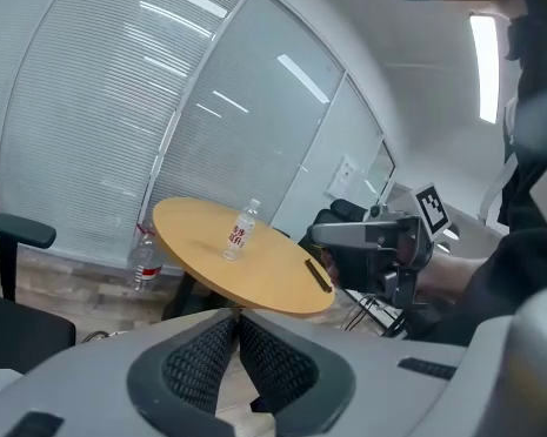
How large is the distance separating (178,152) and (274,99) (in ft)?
2.64

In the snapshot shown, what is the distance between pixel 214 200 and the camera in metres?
1.29

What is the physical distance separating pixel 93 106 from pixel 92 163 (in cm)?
34.9

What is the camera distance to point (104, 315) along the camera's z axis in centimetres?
65.7

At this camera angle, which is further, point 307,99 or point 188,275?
point 307,99

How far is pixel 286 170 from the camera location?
1.54 m

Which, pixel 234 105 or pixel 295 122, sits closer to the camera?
pixel 234 105

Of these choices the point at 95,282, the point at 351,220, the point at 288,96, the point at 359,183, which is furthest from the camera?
the point at 359,183

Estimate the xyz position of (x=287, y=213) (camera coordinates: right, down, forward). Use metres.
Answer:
(0.139, -0.052, 1.764)

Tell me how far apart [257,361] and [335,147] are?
76.96 inches

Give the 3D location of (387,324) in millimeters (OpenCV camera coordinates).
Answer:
(1831, 1602, 2378)

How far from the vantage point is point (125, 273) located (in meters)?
1.02

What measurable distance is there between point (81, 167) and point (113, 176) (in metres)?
0.21

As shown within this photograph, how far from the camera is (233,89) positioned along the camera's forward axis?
3.347 ft

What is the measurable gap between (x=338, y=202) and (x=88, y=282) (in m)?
2.05

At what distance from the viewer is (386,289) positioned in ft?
0.65

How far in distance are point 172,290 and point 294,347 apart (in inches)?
57.25

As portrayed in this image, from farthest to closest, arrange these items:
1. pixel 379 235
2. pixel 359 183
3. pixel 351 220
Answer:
pixel 359 183, pixel 351 220, pixel 379 235

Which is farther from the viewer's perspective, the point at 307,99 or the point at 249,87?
the point at 307,99

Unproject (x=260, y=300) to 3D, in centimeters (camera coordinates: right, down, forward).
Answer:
(-3.1, 23.4, 48.1)

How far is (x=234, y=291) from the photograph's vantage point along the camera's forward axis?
0.46 meters

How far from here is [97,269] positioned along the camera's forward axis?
864 millimetres

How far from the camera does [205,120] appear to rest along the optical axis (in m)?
1.01
